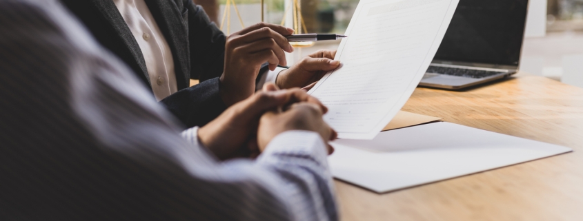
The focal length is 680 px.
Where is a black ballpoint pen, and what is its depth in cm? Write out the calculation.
Position in the image: (314, 37)
Edges: (285, 37), (347, 36)
Apparent size = sqrt((347 - 285)^2 + (37 - 36)^2) = 62 px
Physical size ≈ 9.9 cm
Depth = focal length * physical size / apparent size = 680 * 9.9 / 62 = 108.6 cm
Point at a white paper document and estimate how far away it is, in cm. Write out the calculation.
Position in the image: (430, 155)
Edges: (330, 163), (570, 149)
Apparent size = sqrt((570 - 330)^2 + (163 - 149)^2) = 240 px
Physical size ≈ 29.4 cm
Depth = focal length * physical size / apparent size = 680 * 29.4 / 240 = 83.3 cm
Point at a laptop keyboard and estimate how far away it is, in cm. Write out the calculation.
Position in the image: (462, 71)
Edges: (427, 69), (506, 72)
Apparent size = sqrt((506 - 427)^2 + (72 - 69)^2) = 79 px
Physical size ≈ 17.0 cm
Depth = focal length * physical size / apparent size = 680 * 17.0 / 79 = 146.3 cm
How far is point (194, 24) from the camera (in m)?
1.566
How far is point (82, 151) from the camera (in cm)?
54.9
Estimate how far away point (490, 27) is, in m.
1.475
